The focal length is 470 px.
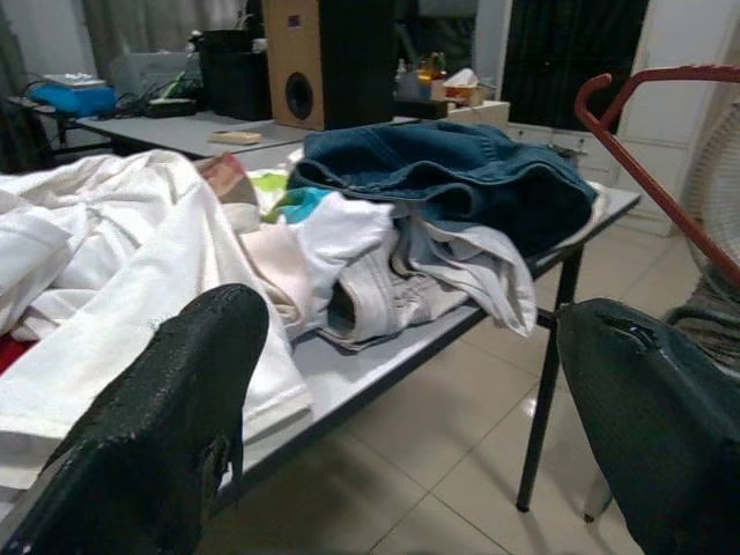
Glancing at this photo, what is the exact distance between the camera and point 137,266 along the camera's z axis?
31.2 cm

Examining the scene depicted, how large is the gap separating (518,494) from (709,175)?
722 millimetres

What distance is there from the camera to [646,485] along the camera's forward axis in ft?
0.238

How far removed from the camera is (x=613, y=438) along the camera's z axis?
0.267ft

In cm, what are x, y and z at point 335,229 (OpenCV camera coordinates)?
(-2.7, -3.7, 35.2)

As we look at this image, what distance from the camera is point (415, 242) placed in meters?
0.423

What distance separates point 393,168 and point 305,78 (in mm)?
814

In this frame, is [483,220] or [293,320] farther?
[483,220]

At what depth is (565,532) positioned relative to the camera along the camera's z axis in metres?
0.999

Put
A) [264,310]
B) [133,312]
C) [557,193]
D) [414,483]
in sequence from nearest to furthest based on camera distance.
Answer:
[264,310], [133,312], [557,193], [414,483]

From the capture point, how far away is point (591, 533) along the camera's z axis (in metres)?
1.000

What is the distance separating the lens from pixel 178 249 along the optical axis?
32.8cm

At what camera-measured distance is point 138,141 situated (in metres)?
1.102

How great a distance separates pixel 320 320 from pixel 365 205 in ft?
0.329

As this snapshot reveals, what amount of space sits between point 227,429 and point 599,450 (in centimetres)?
6.8

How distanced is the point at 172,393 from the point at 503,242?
0.371 meters

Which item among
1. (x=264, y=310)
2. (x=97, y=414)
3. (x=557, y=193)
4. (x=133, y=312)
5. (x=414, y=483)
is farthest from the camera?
(x=414, y=483)

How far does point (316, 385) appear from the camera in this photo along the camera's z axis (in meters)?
0.298

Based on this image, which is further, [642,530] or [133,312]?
[133,312]

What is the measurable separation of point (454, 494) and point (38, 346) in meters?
0.993

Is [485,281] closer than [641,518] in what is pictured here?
No

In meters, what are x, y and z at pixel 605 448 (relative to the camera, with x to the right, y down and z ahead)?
(0.042, 0.030, 0.085)

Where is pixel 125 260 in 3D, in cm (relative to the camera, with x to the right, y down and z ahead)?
(-17.6, -1.3, 33.8)
